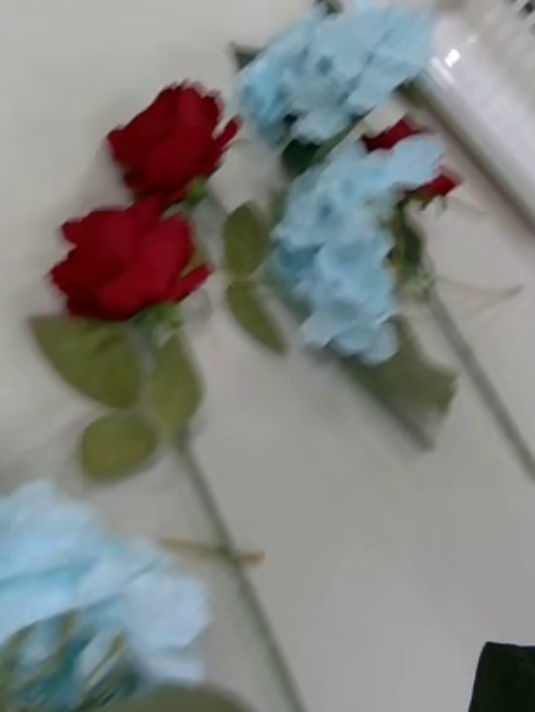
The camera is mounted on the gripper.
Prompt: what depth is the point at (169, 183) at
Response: 16.5 inches.

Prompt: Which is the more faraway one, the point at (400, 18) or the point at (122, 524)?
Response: The point at (400, 18).

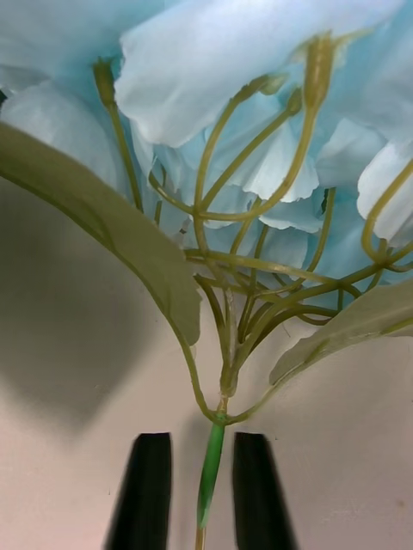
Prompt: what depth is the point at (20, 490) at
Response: 4.8 inches.

